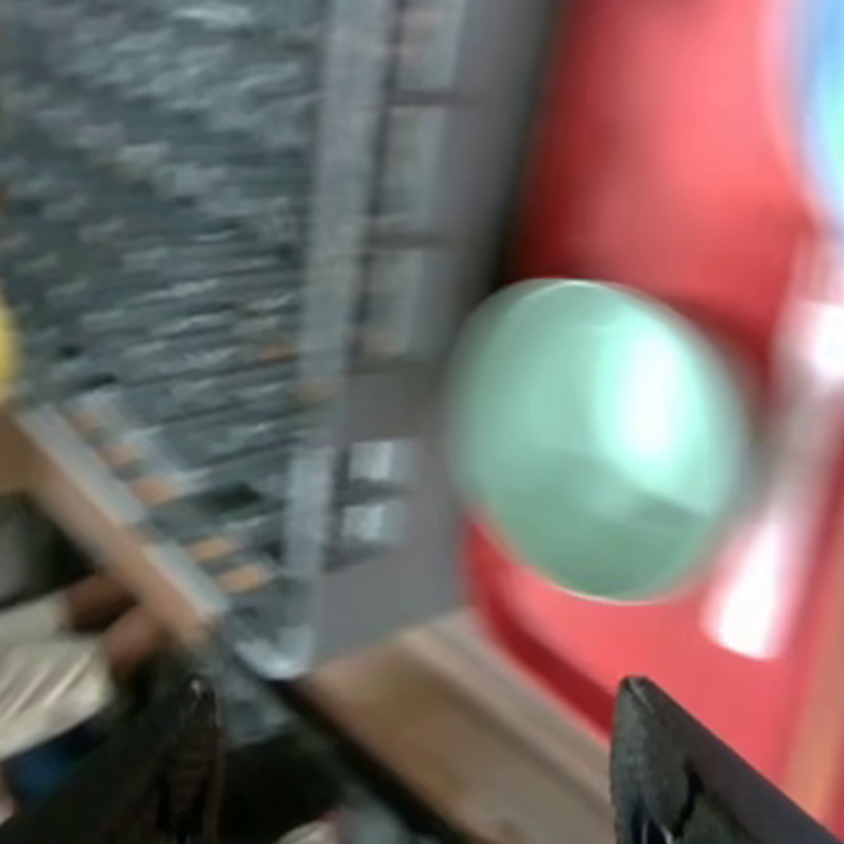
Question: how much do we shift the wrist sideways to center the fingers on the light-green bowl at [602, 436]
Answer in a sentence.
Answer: Centering the tool tip on the light-green bowl calls for a sideways translation of 3.0 inches to the right.

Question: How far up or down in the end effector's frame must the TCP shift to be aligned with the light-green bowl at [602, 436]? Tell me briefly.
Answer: You'd move 3.2 inches down.

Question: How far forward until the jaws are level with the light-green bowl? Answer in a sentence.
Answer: Moving straight along its axis, the tool tip reaches the level of the light-green bowl after 9.4 inches.

